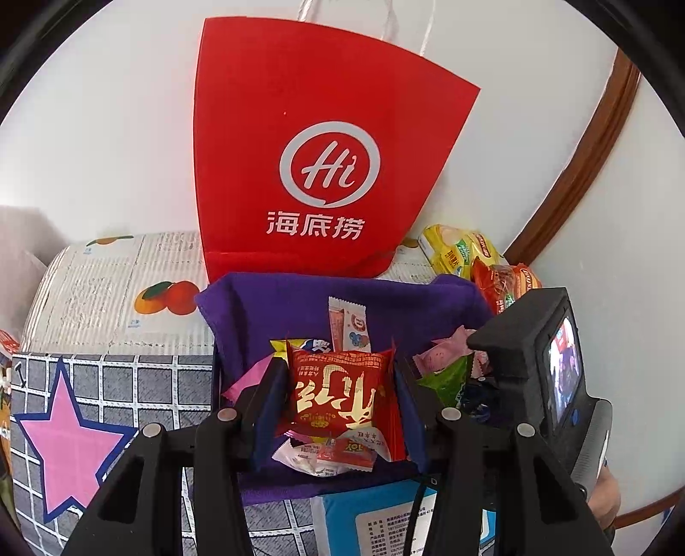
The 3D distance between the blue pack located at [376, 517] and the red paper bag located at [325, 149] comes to 10.7 inches.
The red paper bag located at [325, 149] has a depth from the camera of 7.3 inches.
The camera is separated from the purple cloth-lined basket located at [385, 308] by 12.2 inches.
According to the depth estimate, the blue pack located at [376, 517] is 5.0 inches from the camera.
